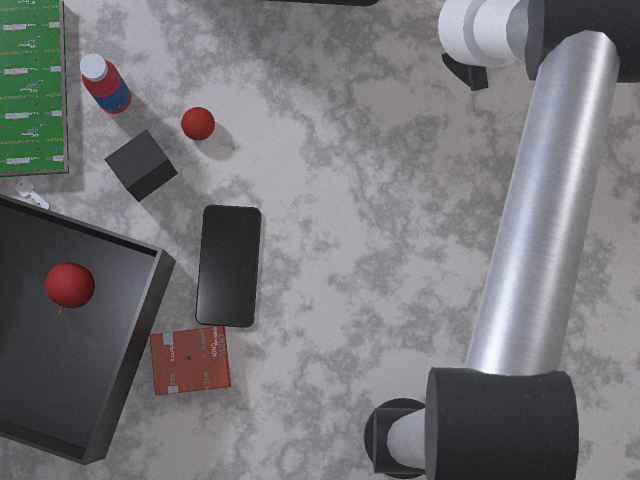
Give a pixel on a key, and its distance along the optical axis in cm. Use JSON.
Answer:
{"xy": [28, 190], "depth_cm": 136.6}

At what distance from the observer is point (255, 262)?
1.349 m

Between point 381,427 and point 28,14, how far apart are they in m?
0.688

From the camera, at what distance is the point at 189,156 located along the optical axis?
4.515 ft

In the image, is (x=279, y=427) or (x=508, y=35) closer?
(x=508, y=35)

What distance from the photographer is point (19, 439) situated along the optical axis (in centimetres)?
120.8

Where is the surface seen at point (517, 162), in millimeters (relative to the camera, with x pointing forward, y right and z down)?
(731, 135, -53)

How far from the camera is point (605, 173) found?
137.5 cm

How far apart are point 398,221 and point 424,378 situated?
20.1cm

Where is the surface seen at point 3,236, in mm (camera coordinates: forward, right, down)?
(1358, -402, -4)

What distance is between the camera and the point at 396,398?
132.5 centimetres

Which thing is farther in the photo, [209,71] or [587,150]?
[209,71]

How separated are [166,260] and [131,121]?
21.0 centimetres

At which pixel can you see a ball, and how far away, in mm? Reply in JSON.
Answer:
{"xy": [198, 123], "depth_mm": 1339}

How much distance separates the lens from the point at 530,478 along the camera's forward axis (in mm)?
609

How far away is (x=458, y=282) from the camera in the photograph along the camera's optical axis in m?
1.355

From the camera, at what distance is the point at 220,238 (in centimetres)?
135.3

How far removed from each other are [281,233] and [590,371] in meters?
0.425

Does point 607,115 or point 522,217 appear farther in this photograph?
point 607,115
